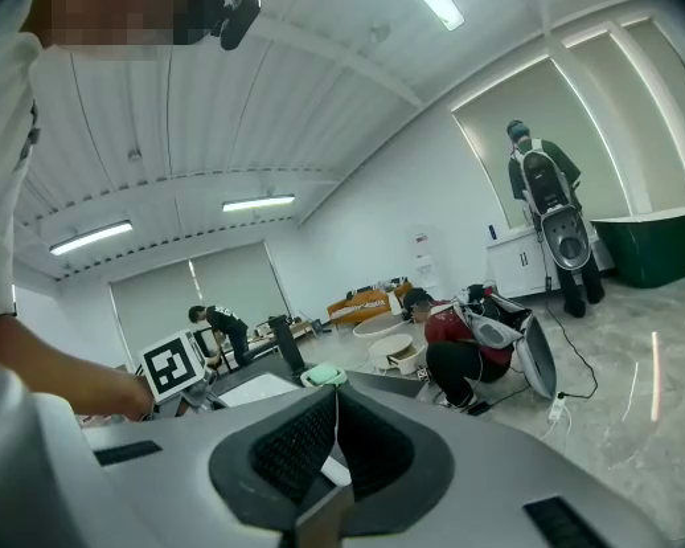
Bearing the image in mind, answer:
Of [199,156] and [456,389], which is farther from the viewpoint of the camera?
[199,156]

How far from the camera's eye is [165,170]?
1748 millimetres

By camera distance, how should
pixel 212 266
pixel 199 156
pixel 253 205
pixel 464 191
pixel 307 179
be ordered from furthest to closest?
pixel 212 266 > pixel 307 179 > pixel 253 205 > pixel 464 191 > pixel 199 156

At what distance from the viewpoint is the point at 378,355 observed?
176.4 cm

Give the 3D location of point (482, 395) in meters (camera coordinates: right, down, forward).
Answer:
(0.908, 0.765, 1.007)

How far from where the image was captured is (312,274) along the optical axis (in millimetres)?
5186

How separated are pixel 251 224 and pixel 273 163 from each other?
7.119 ft

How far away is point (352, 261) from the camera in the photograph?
413.1 cm

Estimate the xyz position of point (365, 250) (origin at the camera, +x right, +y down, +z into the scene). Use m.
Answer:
(0.446, -0.447, 3.814)

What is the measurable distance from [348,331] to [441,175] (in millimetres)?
3005

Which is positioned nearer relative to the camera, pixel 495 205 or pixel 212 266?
pixel 495 205

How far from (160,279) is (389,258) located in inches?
178.96

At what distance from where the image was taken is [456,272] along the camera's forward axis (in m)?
2.610

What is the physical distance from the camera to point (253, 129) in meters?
1.903

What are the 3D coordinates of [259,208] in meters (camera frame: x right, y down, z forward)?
(-1.703, -1.376, 3.871)

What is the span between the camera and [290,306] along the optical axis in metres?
4.669

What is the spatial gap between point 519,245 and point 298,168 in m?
3.211

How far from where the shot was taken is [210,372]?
23.5 centimetres

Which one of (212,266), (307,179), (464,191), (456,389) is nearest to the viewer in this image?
(456,389)

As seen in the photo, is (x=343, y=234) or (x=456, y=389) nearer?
(x=456, y=389)

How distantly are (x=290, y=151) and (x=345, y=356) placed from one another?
2976mm

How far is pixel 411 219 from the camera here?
297.0cm

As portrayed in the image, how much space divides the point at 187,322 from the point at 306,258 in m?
3.177
